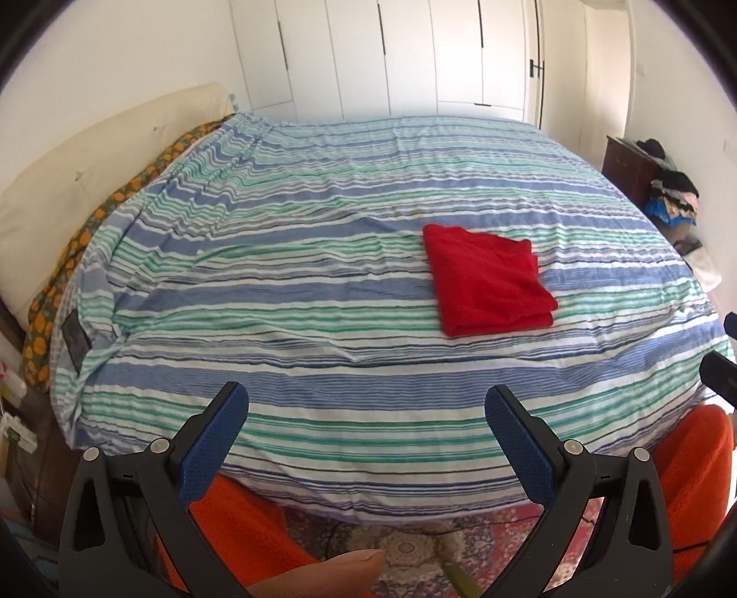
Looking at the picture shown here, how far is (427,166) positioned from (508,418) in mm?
876

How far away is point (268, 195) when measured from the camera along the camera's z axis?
0.781 metres

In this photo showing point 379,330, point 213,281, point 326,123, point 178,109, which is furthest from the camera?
point 326,123

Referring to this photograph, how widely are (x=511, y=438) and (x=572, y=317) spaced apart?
0.404 metres

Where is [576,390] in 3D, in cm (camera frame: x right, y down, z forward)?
(27.7, 11.2, 28.5)

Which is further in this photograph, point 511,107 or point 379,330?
point 511,107

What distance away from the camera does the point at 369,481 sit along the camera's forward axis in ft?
0.897

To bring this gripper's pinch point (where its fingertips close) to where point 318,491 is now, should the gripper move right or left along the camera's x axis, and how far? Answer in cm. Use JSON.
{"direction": "left", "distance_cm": 5.3}

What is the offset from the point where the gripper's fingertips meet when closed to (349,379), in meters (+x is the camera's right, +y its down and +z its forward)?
(-0.020, 0.060, 0.224)

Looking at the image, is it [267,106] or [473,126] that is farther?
[267,106]

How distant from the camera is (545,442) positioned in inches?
2.67

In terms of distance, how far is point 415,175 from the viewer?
771 mm

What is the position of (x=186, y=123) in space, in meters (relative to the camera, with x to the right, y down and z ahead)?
(-0.832, -0.844, 0.932)

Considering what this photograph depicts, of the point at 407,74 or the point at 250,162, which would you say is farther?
the point at 407,74

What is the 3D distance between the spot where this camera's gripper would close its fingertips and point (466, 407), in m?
0.230

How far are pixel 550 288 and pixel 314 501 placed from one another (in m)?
0.487

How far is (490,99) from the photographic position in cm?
174.1

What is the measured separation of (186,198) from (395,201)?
2.039 feet

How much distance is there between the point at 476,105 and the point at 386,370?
7.984ft

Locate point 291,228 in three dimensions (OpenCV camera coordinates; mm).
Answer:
(-173, -180, 638)

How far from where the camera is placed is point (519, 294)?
373 millimetres

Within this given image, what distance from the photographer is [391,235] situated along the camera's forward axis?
1.873ft

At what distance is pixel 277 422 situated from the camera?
320 millimetres

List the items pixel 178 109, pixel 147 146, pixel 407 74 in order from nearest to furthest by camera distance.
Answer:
pixel 147 146, pixel 178 109, pixel 407 74

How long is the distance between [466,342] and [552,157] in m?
1.048

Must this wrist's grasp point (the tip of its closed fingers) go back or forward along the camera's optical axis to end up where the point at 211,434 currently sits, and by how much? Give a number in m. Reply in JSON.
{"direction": "back", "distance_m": 0.052}

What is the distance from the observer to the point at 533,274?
401mm
